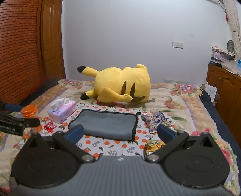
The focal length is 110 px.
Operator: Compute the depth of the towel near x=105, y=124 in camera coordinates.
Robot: About 494 millimeters from the camera.
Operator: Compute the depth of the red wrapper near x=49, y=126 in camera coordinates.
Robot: About 457 millimeters from the camera.
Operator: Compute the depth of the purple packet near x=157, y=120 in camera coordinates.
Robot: About 491 millimeters from the camera.
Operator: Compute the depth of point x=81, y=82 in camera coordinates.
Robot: About 1085 millimeters from the camera.
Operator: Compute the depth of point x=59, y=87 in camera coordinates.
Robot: About 926 millimeters from the camera.
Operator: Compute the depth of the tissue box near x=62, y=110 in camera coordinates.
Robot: About 516 millimeters from the camera.
